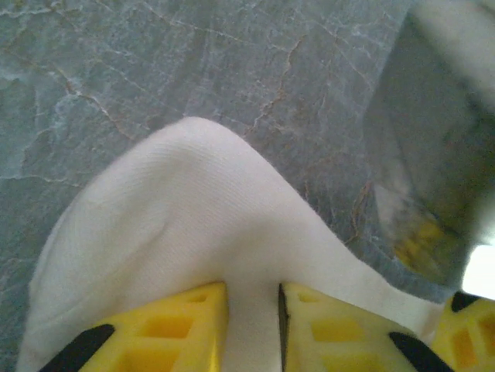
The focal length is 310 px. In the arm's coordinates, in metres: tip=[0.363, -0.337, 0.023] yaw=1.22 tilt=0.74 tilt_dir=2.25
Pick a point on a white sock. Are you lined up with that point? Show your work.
White sock: pixel (193, 225)
Going straight down, the gripper lands at: (242, 297)
Gap right in the image ≈ -0.017 m
Gap up in the image ≈ 0.024 m
Image right, in the arm's axes = (cos(yaw), sin(yaw)) = (cos(1.22), sin(1.22)) = (0.344, 0.939)
Image up, in the arm's axes = (-sin(yaw), cos(yaw)) = (-0.939, 0.344)
Move = gap right · image right + gap up · image up = -0.017 · (0.344, 0.939) + 0.024 · (-0.939, 0.344) = (-0.028, -0.008) m
New position = tip + move = (0.363, -0.337) + (-0.028, -0.008) = (0.335, -0.345) m
Distance to move = √((-0.028)² + (-0.008)²) = 0.029 m
Lined up (within 0.02 m)? 0.029 ≥ 0.02, so no
